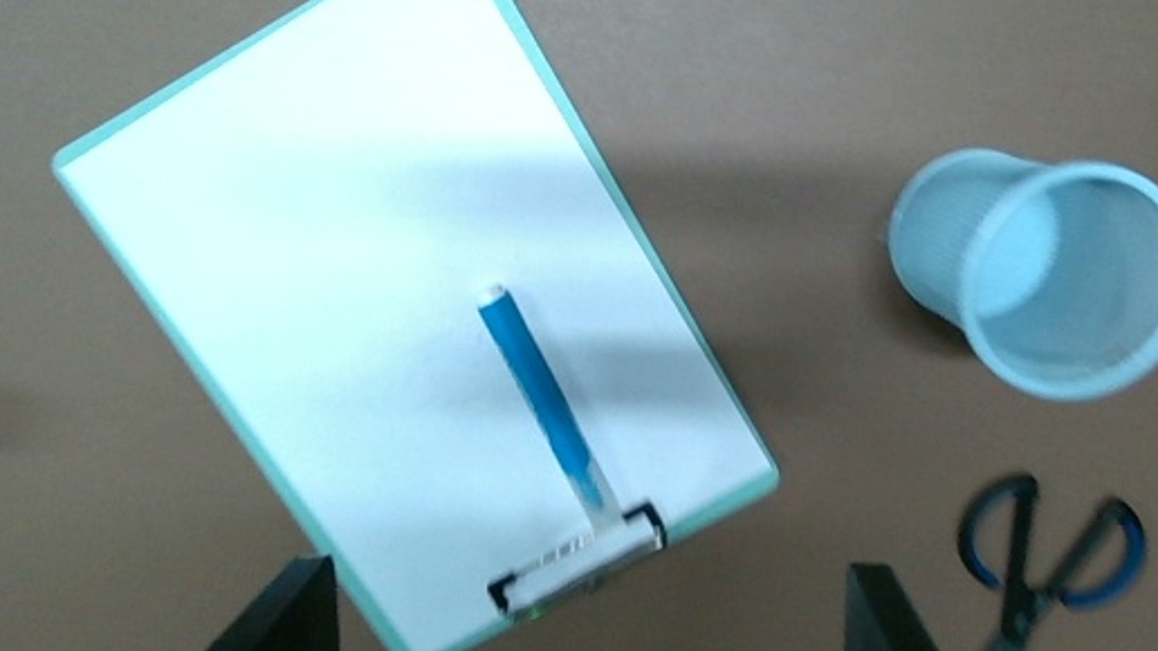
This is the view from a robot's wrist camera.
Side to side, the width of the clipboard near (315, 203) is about 8.7 in.
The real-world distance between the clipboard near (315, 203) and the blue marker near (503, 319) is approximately 4.1 in.
